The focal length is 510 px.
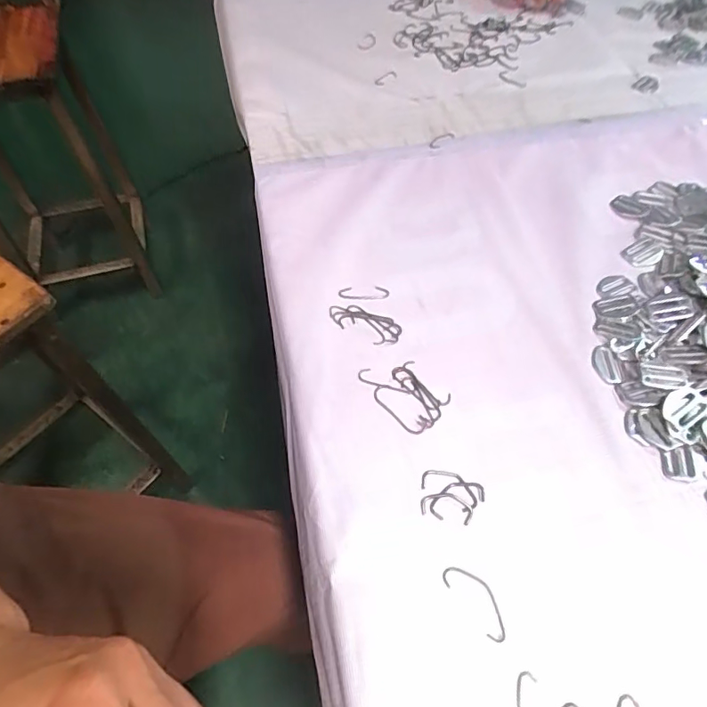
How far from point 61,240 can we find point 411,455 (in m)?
1.50

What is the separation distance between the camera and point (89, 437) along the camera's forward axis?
1.09 m

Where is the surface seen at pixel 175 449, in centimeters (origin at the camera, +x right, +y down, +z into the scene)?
(-39.4, 21.2, 112.6)

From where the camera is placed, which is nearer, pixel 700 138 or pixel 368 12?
pixel 700 138

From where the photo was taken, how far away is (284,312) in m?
0.41

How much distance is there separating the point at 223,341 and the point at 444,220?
3.127ft

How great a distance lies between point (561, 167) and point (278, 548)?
443 millimetres

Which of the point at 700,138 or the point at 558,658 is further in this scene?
the point at 700,138

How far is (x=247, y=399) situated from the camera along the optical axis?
118.0cm

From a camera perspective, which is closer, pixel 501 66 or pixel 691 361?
pixel 691 361

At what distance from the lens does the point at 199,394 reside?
1.23 metres

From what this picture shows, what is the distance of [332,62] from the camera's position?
2.085 feet

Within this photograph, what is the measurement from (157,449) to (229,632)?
24.25 inches

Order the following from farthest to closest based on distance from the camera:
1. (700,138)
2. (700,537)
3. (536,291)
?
(700,138) > (536,291) > (700,537)

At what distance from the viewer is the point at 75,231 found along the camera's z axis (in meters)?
1.43

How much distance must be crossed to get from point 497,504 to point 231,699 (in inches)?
31.73

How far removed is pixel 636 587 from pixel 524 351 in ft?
0.55

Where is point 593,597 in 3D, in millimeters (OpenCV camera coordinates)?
(140, 142, 296)

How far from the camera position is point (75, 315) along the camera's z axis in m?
1.30

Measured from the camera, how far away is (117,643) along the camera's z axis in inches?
8.71

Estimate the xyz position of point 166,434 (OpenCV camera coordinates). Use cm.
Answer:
(-42.0, 18.3, 113.9)

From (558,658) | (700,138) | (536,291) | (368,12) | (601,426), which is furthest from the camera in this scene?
(368,12)

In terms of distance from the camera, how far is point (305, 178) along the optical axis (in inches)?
19.69
